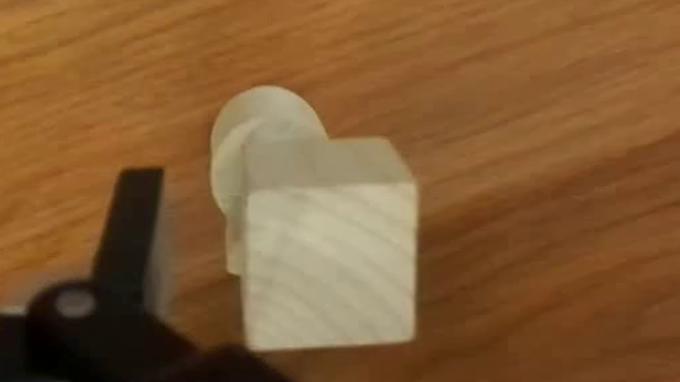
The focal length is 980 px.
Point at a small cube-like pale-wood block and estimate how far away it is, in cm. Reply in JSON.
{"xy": [329, 208], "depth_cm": 18.3}
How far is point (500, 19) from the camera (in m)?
0.246
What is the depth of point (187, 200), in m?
0.252
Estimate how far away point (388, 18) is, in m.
0.245
